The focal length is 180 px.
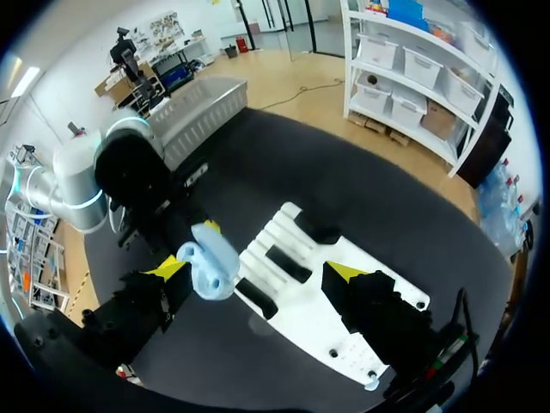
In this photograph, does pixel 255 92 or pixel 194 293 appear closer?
pixel 194 293

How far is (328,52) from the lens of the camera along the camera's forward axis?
7.391 feet

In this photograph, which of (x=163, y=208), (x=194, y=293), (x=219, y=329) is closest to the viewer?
(x=163, y=208)

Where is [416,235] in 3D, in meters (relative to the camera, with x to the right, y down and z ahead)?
(0.247, 0.056, 0.214)

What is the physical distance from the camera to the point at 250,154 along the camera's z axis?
36.5cm

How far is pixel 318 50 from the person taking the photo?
2341 mm

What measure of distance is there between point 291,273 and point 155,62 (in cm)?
388.0

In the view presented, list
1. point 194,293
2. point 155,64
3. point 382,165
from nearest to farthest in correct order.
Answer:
point 194,293 → point 382,165 → point 155,64

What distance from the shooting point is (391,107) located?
1.08m

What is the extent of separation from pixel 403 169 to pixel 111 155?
0.43 metres

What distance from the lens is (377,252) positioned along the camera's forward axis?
0.22 metres

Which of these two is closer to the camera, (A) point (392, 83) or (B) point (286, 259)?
(B) point (286, 259)

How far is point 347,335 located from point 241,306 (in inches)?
6.14

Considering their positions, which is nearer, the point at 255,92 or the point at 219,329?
the point at 219,329

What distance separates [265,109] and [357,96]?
91.2 centimetres

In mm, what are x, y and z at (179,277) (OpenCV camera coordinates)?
(-47, 42, 86)

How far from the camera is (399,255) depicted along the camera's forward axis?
0.689 ft

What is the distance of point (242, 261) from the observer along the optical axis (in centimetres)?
25.7

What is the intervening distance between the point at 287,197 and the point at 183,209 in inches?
7.10

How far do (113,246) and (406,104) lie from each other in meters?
1.72

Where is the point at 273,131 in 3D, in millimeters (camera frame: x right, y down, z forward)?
(22, -156, 386)

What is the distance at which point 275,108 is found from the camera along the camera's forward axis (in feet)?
5.50

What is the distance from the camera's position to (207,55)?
295.8 cm
